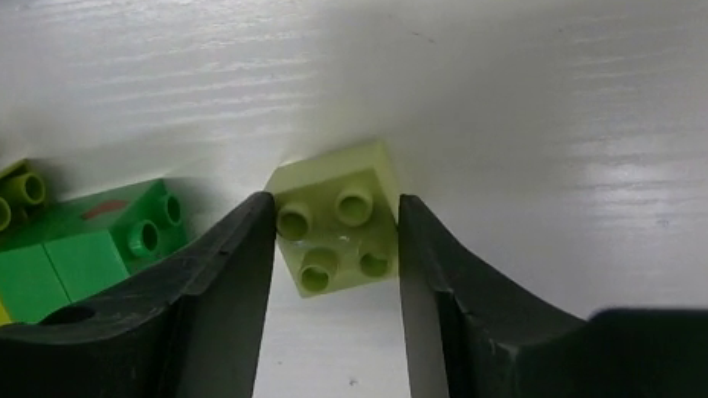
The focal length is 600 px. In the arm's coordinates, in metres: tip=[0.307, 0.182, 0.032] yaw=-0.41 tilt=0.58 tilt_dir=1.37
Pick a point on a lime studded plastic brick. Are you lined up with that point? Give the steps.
Lime studded plastic brick: at (336, 200)
Where the gripper would land: (334, 208)
Offset right in the image ≈ 0.002 m
Offset up in the image ≈ 0.004 m
Image right, in the arm's axes = (cos(yaw), sin(yaw)) = (cos(-0.41), sin(-0.41)) = (0.917, -0.399)
Image up, in the arm's axes = (-sin(yaw), cos(yaw)) = (0.399, 0.917)
Move = offset right · image right + offset up · image up = 0.002 · (0.917, -0.399) + 0.004 · (0.399, 0.917) = (0.003, 0.003) m
Target = tip + move = (0.307, 0.182) + (0.003, 0.003) = (0.310, 0.185) m
Distance to move = √(0.003² + 0.003²) = 0.004 m
Lined up (within 0.02 m)? 0.004 < 0.02, so yes
